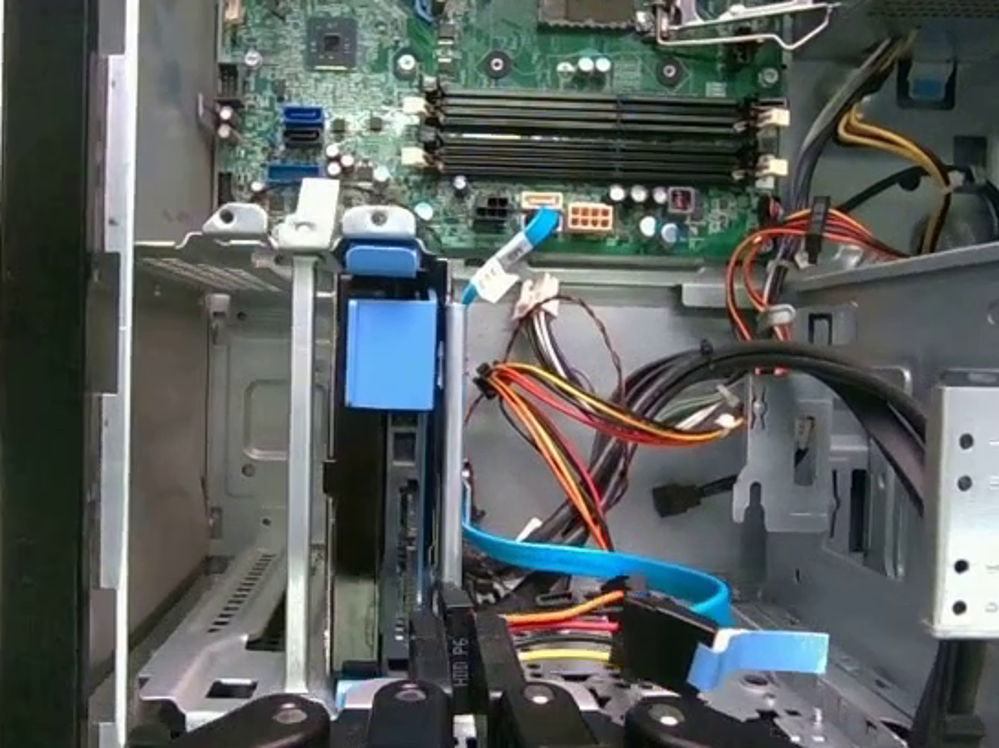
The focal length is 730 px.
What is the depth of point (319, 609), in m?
0.181
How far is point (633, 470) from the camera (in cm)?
33.3
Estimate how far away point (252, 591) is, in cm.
26.1
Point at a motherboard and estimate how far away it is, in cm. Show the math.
Pixel: (461, 66)
Opposite edges: (219, 81), (783, 89)
Span in the image = √((783 - 219)² + (89 - 81)²) = 564 px
Physical span ≈ 24.4 cm
Distance from the camera = focal length · physical span / span in the image = 730 · 24.4 / 564 = 31.6 cm
